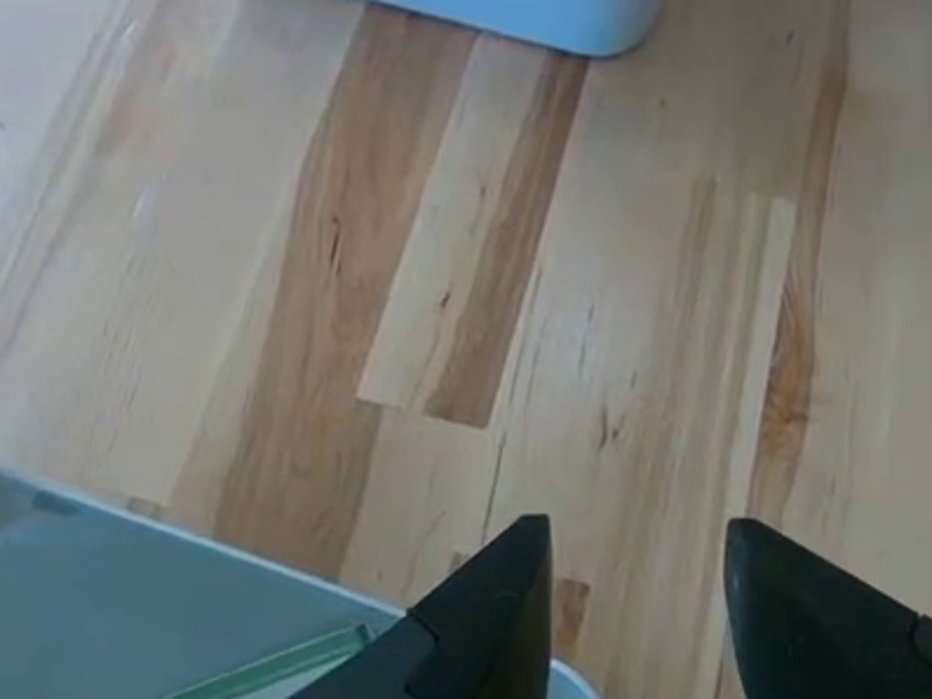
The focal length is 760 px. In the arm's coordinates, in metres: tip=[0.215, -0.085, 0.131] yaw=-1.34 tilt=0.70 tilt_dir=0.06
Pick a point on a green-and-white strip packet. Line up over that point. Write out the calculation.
Green-and-white strip packet: at (254, 688)
Where the gripper would land: (552, 633)
Gap right in the picture ≈ -0.087 m
Gap up in the picture ≈ -0.017 m
Picture right, in the arm's axes = (cos(yaw), sin(yaw)) = (cos(-1.34), sin(-1.34)) = (0.229, -0.973)
Picture up, in the arm's axes = (-sin(yaw), cos(yaw)) = (0.973, 0.229)
Move = gap right × picture right + gap up × picture up = -0.087 × (0.229, -0.973) + (-0.017) × (0.973, 0.229) = (-0.036, 0.081) m
New position = tip + move = (0.215, -0.085) + (-0.036, 0.081) = (0.179, -0.004) m
Length of the move = √((-0.036)² + 0.081²) = 0.089 m
Lined up already (within 0.02 m)? 0.089 ≥ 0.02, so no
